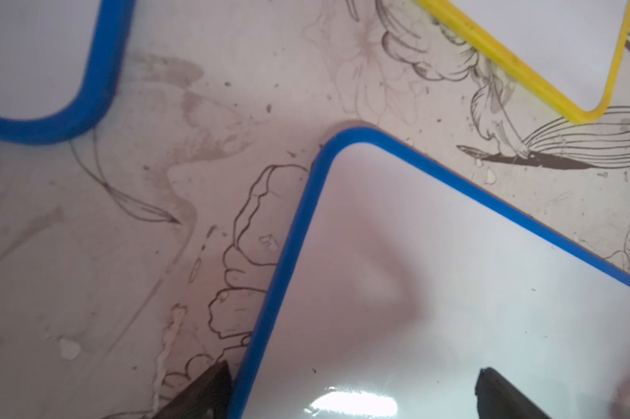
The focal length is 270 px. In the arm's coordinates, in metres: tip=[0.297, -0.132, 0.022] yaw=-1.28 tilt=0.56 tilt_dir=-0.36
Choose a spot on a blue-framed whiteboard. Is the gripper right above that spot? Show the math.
Blue-framed whiteboard: pixel (57, 43)
Where the gripper would land: (342, 362)
Error right in the image ≈ -0.085 m
Error up in the image ≈ 0.102 m
Image right, in the arm's axes = (cos(yaw), sin(yaw)) = (cos(-1.28), sin(-1.28)) = (0.287, -0.958)
Image up, in the arm's axes = (-sin(yaw), cos(yaw)) = (0.958, 0.287)
Move = error right × image right + error up × image up = -0.085 × (0.287, -0.958) + 0.102 × (0.958, 0.287) = (0.073, 0.111) m
Goal = tip + move = (0.297, -0.132) + (0.073, 0.111) = (0.370, -0.021) m
Distance to move = √(0.073² + 0.111²) = 0.133 m
Lined up (within 0.02 m)? 0.133 ≥ 0.02, so no
